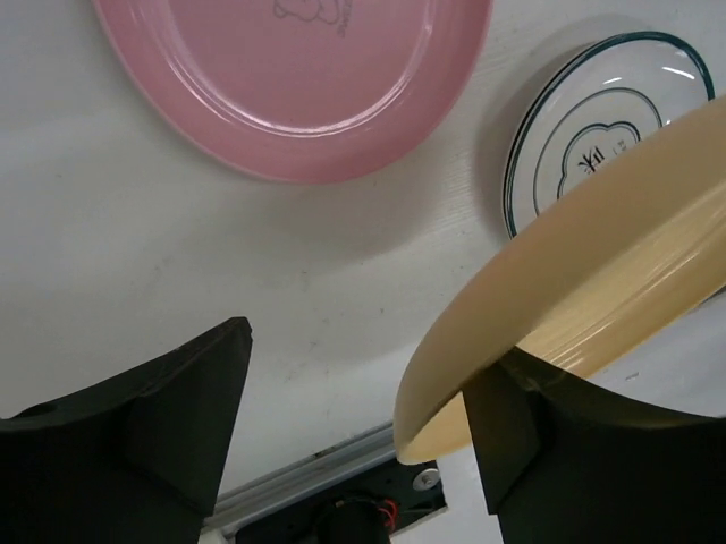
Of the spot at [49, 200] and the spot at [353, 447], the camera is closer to the spot at [49, 200].
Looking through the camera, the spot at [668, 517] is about 51 millimeters away.
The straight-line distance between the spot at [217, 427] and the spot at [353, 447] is 302 millimeters.
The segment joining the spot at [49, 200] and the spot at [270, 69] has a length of 140 millimeters.
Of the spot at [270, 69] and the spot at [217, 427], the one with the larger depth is the spot at [270, 69].
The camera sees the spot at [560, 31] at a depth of 285 millimeters.
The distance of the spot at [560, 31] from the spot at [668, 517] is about 314 millimeters.
